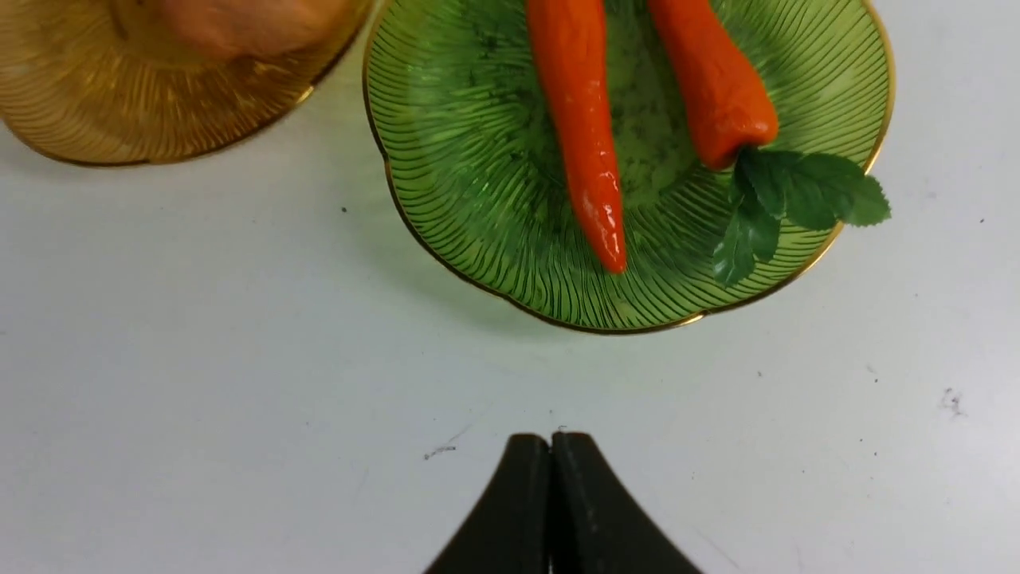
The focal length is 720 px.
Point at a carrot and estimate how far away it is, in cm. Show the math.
Pixel: (731, 110)
Opposite edges: (680, 86), (750, 63)
Apparent size = sqrt((750 - 680)^2 + (86 - 63)^2) = 74 px
Real size: about 3.4 cm
Depth = focal length * real size / apparent size = 720 * 3.4 / 74 = 33.1 cm
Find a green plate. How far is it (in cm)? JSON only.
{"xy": [455, 100], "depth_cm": 39.4}
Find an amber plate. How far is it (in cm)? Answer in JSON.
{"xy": [115, 100], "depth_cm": 40.7}
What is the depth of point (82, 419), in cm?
39.0
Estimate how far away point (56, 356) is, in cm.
39.8
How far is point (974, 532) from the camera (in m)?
0.343
